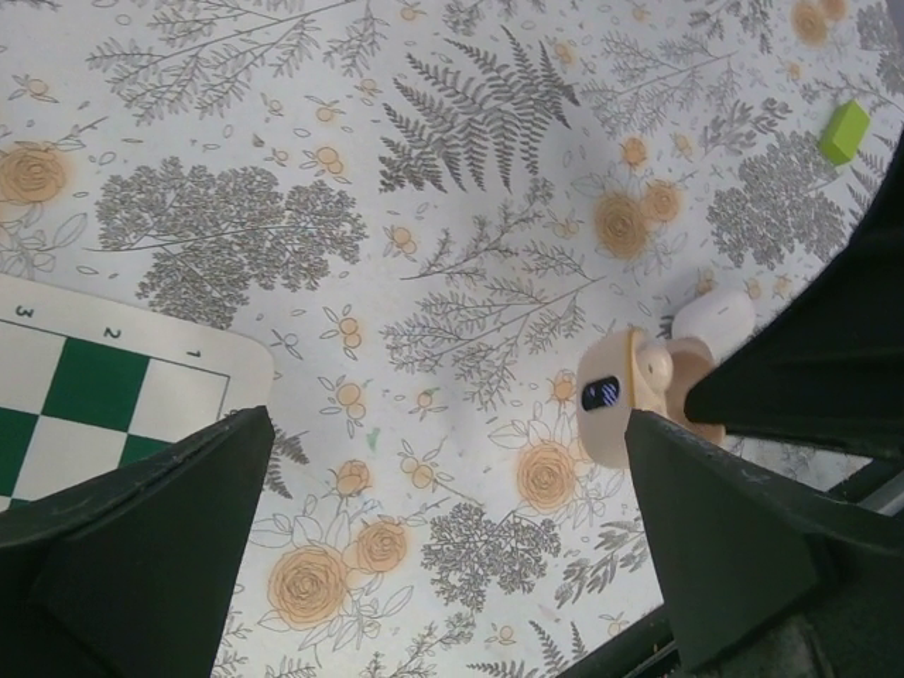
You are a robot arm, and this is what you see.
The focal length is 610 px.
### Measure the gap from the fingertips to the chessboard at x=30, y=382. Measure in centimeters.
22.6

